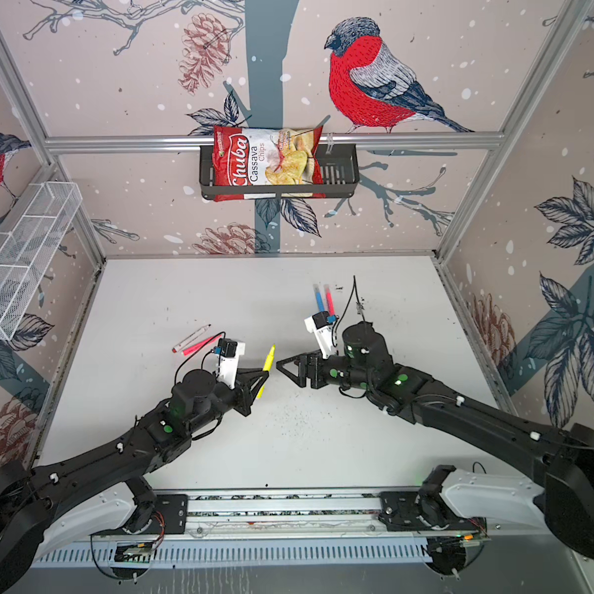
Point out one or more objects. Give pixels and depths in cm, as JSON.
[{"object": "aluminium mounting rail", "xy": [214, 515], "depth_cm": 75.9}, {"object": "red cassava chips bag", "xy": [244, 155], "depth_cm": 89.0}, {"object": "black wire basket", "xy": [340, 164], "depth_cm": 96.1}]
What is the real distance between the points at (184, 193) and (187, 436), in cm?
73.0
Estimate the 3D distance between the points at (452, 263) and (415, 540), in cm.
88.2
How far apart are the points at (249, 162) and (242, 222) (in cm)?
30.3
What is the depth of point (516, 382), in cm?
93.5
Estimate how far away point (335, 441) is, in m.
0.85
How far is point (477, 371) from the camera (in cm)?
96.3
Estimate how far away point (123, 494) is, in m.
0.63
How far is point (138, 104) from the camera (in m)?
0.91
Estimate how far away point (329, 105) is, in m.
0.91
